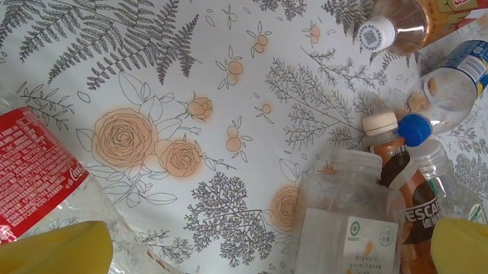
From the camera's view, would pushing the red-labelled bottle at x=30, y=175 on its left side make it slide toward the brown-labelled bottle at x=415, y=224?
a: yes
b: no
Answer: a
Suppose the red-labelled bottle at x=30, y=175 gets bumped rightward in the photo. Does that move it toward the centre?
a: no
b: yes
Answer: b
With two side-by-side cameras at this spot, which would have the bigger pixel offset between views: the brown-labelled bottle at x=415, y=224 or the red-labelled bottle at x=30, y=175?
a: the brown-labelled bottle
b: the red-labelled bottle
Answer: b
Starting a slow downward pan at the top of the picture, which would a viewer see before the other: the red-labelled bottle at x=30, y=175 or the brown-labelled bottle at x=415, y=224?
a: the brown-labelled bottle
b: the red-labelled bottle
Answer: b
